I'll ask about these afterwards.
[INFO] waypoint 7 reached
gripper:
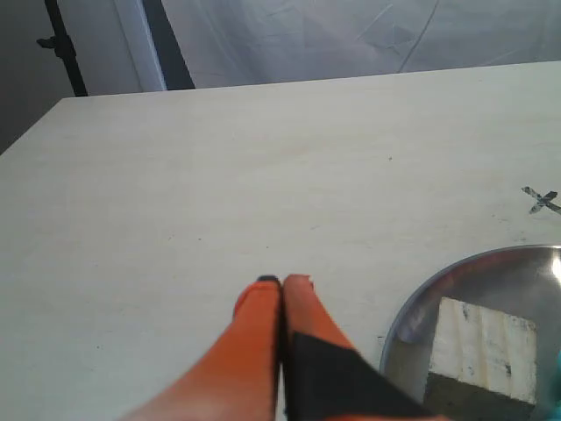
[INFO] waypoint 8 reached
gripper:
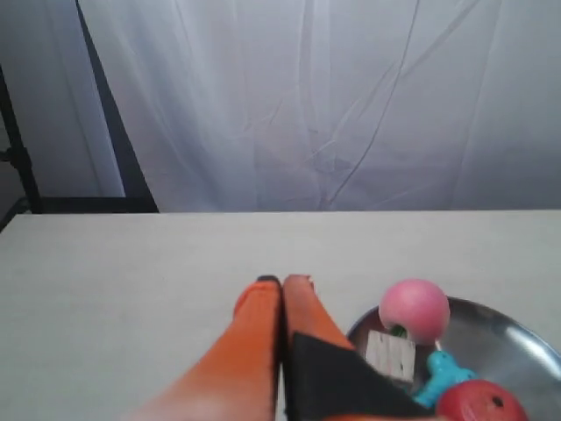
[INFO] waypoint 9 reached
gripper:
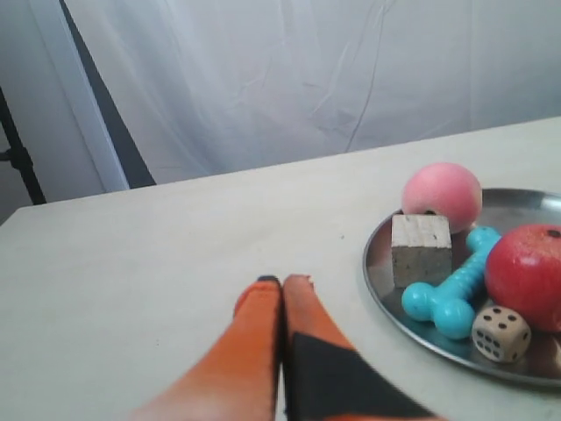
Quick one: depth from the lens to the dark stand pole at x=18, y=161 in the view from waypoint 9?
0.773 m
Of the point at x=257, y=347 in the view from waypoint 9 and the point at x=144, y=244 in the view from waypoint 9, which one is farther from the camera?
the point at x=144, y=244 in the view from waypoint 9
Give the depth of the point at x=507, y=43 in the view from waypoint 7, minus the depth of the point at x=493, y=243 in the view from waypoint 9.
0.366 m
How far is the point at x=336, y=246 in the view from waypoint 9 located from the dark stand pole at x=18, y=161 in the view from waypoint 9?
0.615 m
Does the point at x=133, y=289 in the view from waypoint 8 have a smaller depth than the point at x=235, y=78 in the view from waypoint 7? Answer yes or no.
yes
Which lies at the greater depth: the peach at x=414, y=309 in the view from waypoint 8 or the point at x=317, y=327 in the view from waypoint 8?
the peach at x=414, y=309 in the view from waypoint 8
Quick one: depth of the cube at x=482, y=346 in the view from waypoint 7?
0.224 m
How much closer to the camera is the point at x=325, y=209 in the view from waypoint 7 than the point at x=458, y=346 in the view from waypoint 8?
0.100 m
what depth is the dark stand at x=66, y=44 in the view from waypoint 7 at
0.761 m
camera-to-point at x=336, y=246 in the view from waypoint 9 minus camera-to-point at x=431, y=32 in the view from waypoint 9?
-0.283 m
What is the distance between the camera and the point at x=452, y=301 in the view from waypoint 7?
0.247 m
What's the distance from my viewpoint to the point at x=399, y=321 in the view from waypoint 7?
0.289 m
